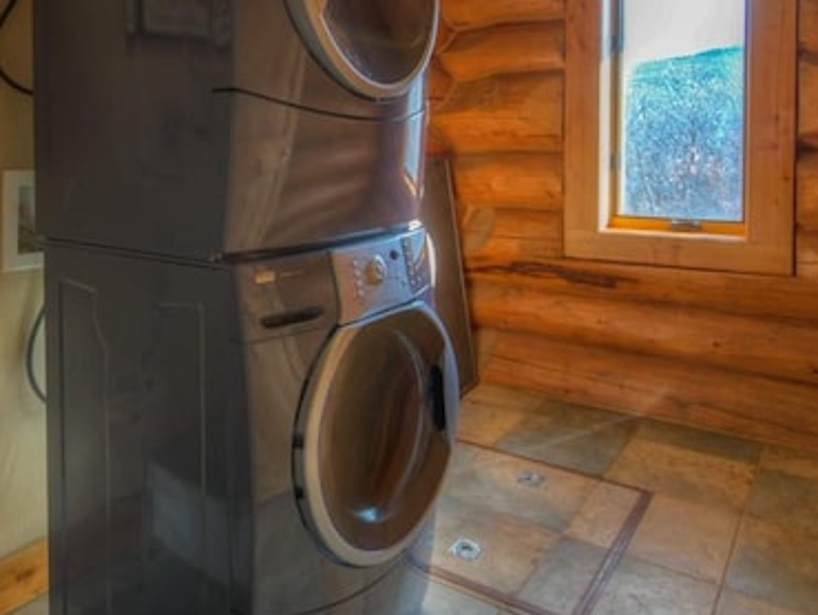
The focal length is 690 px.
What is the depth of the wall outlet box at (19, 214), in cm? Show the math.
Edges: (18, 169), (22, 271)
Real span ≈ 22.8 cm
Span in pixels = √((22 - 18)² + (271 - 169)²) = 102 px
Distance = focal length · real span / span in pixels = 690 · 22.8 / 102 = 154.2 cm
